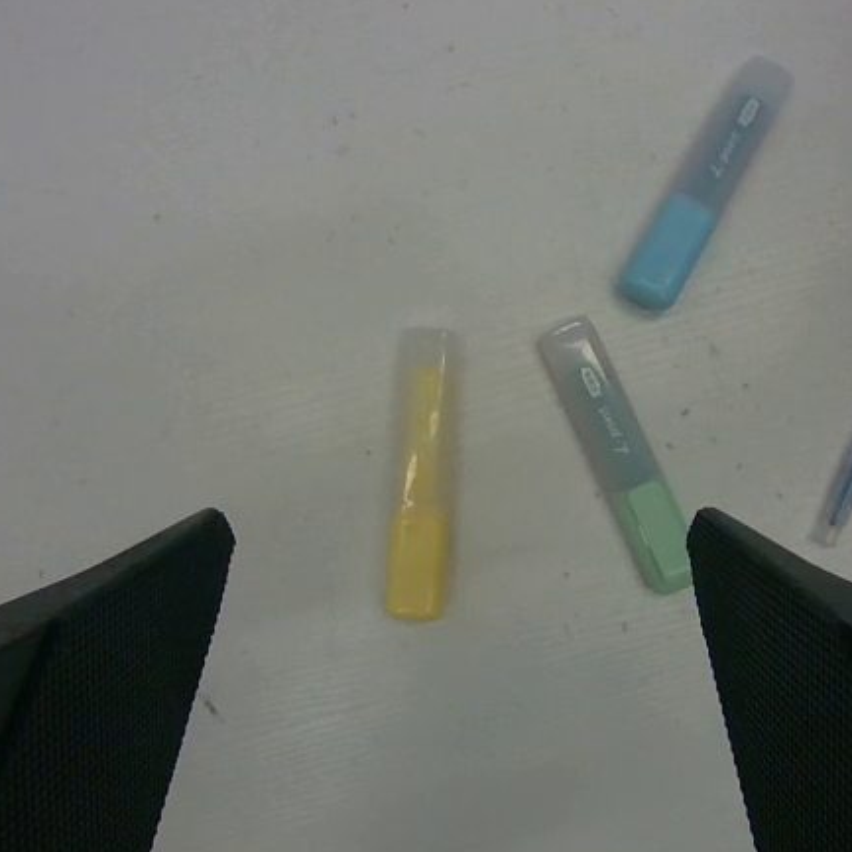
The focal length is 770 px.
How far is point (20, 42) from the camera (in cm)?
33.4
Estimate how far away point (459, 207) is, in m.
0.327
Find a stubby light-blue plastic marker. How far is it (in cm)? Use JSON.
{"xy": [658, 272], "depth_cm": 30.8}
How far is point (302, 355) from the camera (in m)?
0.323
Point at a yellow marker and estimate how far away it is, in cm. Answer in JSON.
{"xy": [426, 471], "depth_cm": 31.2}
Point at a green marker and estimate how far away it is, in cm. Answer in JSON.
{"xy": [644, 504], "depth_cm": 30.3}
